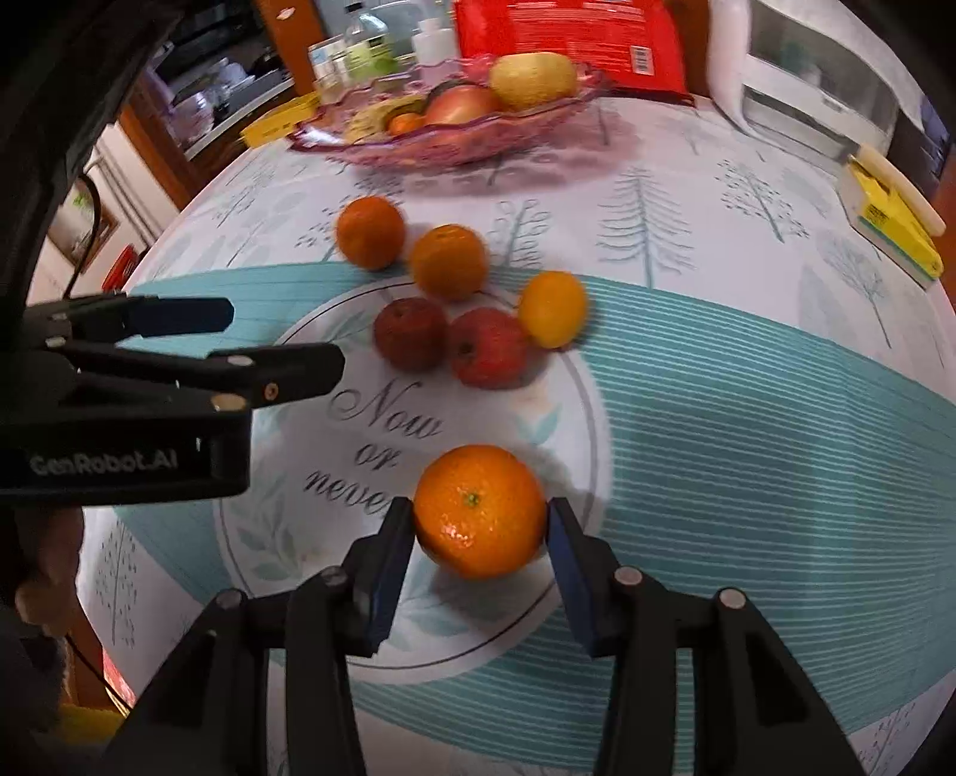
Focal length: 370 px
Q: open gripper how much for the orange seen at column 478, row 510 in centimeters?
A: 4.0 cm
